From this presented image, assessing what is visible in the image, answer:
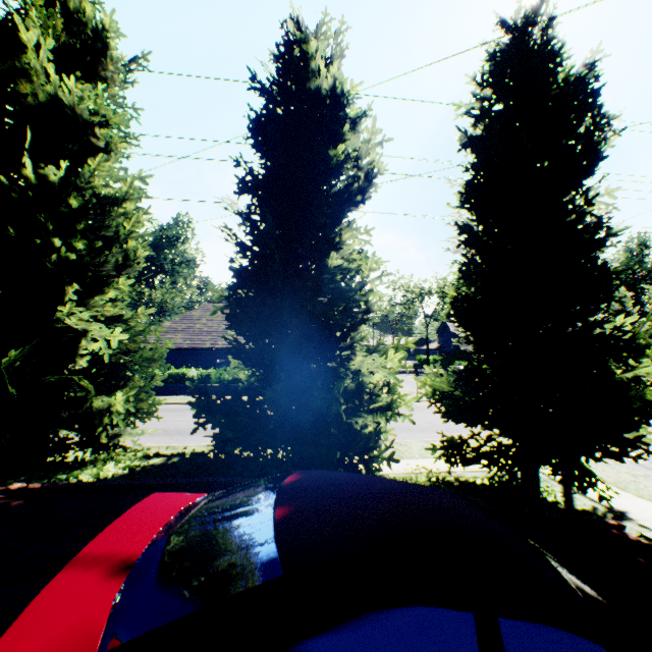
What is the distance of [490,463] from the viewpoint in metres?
8.11

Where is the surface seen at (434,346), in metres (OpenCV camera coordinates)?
(24.71, 4.76, 74.25)

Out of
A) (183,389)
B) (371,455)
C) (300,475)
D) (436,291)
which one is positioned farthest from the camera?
(436,291)

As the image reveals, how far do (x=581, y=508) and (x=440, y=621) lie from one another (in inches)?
324

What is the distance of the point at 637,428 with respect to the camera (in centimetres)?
675

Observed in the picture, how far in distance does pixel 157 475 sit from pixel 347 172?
24.1 ft

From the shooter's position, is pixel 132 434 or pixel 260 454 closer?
pixel 260 454

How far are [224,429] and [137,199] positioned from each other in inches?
210

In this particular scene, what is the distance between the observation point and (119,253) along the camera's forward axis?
728 cm

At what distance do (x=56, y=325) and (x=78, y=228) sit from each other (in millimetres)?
2051

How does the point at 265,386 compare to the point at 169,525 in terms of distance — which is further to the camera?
the point at 265,386

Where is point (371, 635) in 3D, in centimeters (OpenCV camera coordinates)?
(20, 134, 141)

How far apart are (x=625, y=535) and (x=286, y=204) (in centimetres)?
960

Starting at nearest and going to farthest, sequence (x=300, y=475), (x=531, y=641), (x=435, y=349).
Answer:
(x=531, y=641) → (x=300, y=475) → (x=435, y=349)

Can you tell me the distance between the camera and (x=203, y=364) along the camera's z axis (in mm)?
26719

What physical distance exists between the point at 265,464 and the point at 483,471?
22.5 ft

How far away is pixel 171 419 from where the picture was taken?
1608 centimetres

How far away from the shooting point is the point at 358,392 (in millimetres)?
6586

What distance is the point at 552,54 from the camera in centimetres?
716

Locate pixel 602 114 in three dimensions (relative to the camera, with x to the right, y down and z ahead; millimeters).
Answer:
(5455, -4169, 6430)

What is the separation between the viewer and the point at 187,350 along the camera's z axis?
2664 cm

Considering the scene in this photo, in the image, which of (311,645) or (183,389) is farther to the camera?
(183,389)

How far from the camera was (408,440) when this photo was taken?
41.3ft
